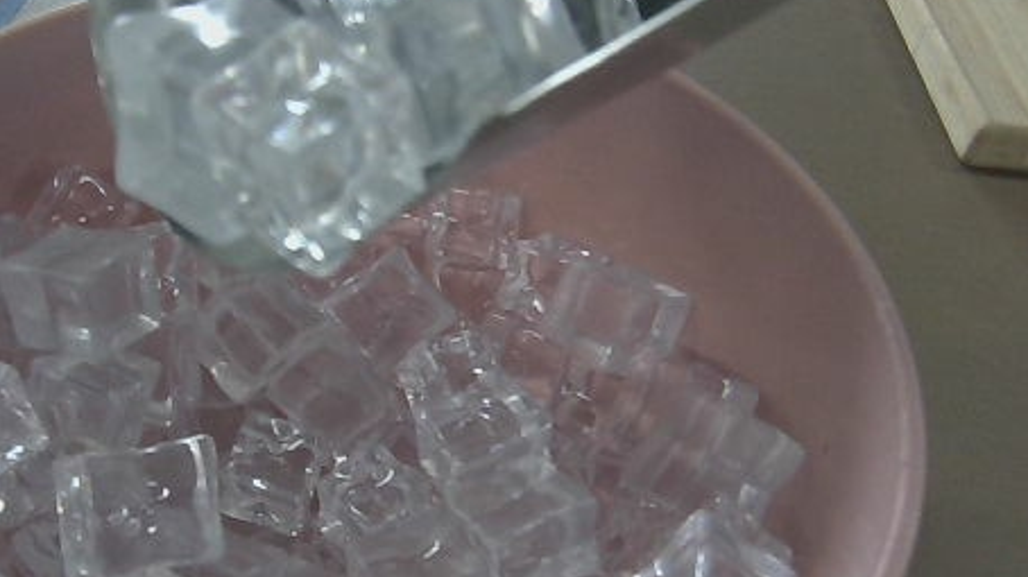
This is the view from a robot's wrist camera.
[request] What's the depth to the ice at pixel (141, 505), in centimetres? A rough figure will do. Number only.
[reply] 19
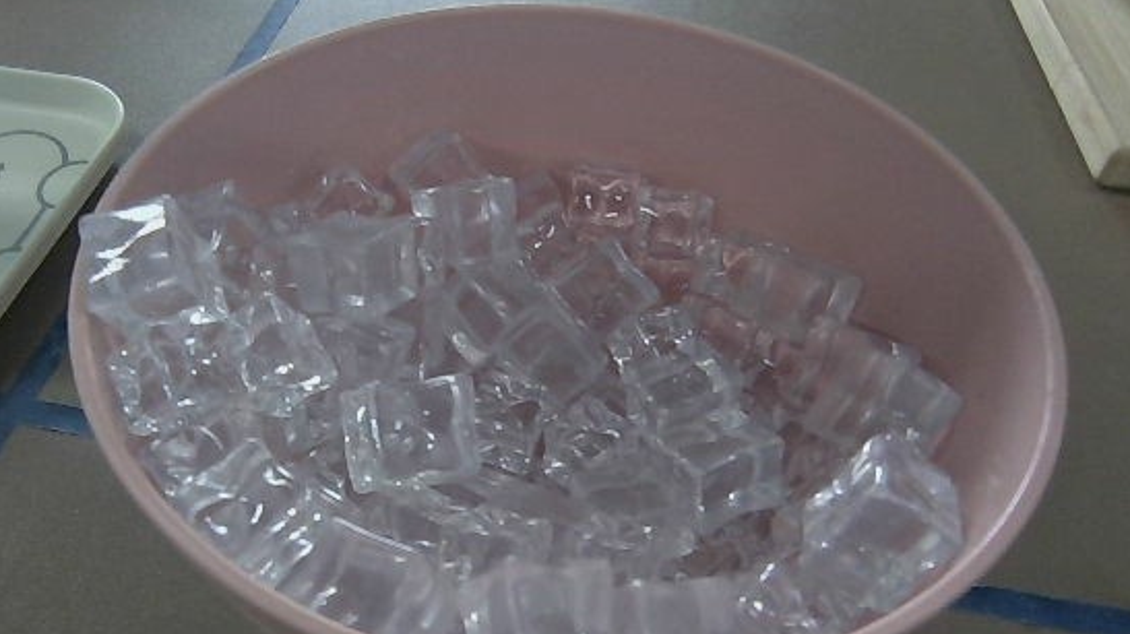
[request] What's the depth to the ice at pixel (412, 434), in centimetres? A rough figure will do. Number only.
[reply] 21
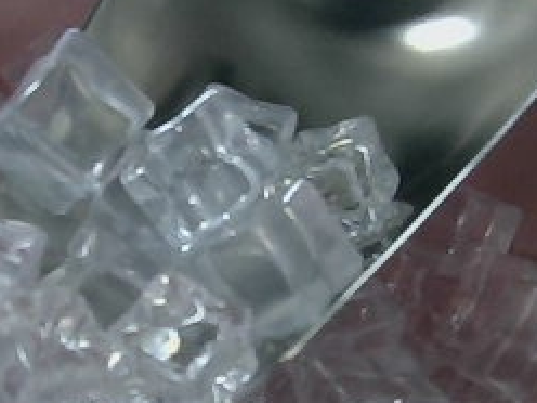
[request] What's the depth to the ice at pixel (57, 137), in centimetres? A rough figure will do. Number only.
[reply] 20
